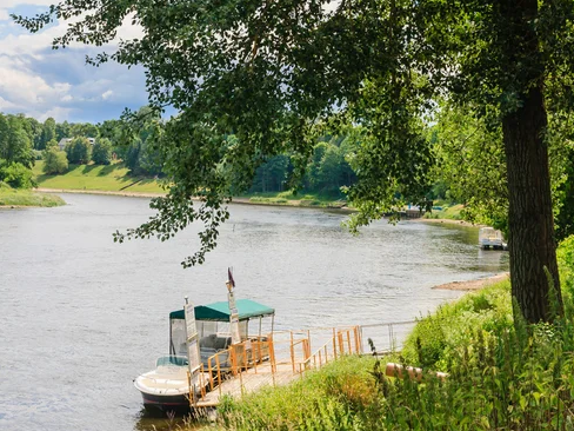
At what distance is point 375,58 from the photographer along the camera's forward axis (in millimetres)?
10520

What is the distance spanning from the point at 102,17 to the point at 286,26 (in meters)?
2.76

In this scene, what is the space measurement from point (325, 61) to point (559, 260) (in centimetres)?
1605

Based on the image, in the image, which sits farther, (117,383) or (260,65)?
(117,383)

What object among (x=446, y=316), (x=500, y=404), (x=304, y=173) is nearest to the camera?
(x=500, y=404)

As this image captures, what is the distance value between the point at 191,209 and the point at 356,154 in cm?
531

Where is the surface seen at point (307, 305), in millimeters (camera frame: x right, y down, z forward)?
(1125, 4925, 41172)

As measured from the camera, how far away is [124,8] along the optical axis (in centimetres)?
993

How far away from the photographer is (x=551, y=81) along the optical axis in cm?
1165

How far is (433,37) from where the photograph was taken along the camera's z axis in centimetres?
1203

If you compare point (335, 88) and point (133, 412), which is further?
point (133, 412)

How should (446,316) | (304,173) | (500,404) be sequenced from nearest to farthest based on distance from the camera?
(500,404), (304,173), (446,316)

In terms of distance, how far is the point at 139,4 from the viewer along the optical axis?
30.7ft

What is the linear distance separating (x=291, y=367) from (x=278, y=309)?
49.2ft

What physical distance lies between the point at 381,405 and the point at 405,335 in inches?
976

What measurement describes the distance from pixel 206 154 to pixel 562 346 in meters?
4.52

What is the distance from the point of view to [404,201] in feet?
40.5

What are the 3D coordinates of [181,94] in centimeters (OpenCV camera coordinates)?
(-135, -154, 961)

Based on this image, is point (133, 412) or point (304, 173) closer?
point (304, 173)

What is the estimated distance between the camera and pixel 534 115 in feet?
34.5

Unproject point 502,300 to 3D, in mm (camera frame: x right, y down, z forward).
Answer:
(6439, 2544, 22529)

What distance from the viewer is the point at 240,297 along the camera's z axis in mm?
43494

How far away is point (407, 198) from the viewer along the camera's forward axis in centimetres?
1121
